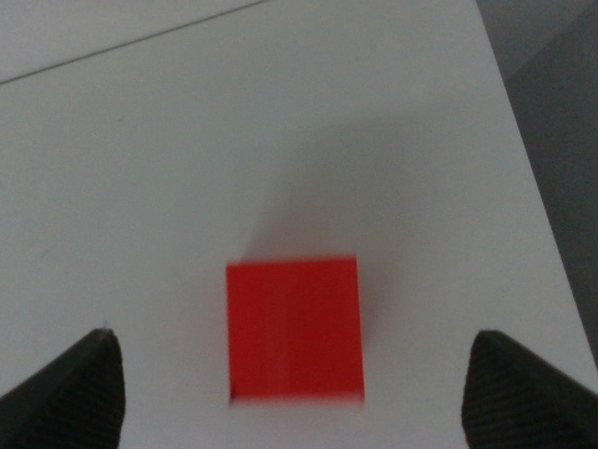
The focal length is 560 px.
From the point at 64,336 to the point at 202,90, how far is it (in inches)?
5.37

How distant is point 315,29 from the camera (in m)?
0.279

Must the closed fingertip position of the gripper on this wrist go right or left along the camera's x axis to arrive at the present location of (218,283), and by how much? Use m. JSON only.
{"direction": "left", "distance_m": 0.037}

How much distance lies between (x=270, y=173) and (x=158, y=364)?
4.15 inches

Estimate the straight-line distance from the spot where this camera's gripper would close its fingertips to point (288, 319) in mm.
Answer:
95

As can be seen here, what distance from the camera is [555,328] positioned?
269 mm

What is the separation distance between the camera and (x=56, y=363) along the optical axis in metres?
0.096

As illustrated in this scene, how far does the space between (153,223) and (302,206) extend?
2.85 inches

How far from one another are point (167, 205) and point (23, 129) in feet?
0.265

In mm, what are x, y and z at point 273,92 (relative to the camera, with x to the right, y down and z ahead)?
(-13, -64, 275)

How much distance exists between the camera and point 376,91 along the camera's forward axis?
27.7 cm

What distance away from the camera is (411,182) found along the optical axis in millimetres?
273

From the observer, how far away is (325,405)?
0.264 m

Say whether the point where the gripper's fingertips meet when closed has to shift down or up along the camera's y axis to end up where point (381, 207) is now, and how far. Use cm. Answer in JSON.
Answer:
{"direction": "up", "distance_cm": 3.9}

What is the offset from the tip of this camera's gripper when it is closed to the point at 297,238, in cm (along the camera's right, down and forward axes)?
(0.0, -2.4, 15.2)

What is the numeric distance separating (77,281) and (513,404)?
21.9cm

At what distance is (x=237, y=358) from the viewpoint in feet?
0.697

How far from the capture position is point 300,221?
27.1 cm

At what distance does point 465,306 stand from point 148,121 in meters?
0.175

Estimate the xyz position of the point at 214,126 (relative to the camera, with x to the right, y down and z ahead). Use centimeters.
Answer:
(-4.1, -4.8, 27.4)

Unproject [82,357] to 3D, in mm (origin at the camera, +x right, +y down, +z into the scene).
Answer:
(-38, 23, 98)

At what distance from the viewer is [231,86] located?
0.275 m
